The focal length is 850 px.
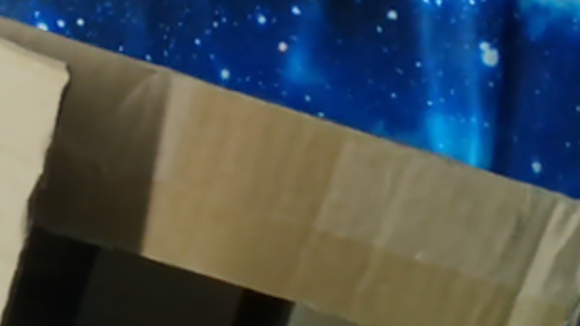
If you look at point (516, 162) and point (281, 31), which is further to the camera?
point (516, 162)

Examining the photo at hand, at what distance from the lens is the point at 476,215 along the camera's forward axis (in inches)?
10.14

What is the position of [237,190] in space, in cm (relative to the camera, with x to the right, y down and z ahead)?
(-1.5, 0.8, 24.8)

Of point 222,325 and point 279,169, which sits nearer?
point 279,169

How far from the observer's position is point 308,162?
0.816ft

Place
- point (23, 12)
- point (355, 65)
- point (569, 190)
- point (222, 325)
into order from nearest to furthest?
point (222, 325) → point (23, 12) → point (355, 65) → point (569, 190)

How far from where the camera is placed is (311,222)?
0.25 metres

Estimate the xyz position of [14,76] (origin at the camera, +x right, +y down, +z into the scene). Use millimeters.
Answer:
(-69, -22, 208)

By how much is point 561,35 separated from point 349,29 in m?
0.10

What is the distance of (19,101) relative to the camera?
8.19 inches

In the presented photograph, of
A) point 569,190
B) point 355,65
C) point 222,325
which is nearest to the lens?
point 222,325

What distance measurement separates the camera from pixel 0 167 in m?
0.21

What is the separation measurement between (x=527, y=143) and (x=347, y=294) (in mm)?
182

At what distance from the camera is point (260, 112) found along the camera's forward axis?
0.799ft

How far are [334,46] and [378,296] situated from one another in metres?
0.16

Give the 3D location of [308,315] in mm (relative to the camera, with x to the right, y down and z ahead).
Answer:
(7, 59, 336)

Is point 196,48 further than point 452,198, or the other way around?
point 196,48

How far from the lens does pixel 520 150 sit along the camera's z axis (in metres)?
0.41

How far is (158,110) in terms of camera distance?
23.9 cm

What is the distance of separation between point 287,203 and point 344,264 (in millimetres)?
25

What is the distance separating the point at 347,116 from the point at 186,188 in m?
0.16

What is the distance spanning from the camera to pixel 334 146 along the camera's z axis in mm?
249

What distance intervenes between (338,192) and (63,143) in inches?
3.17
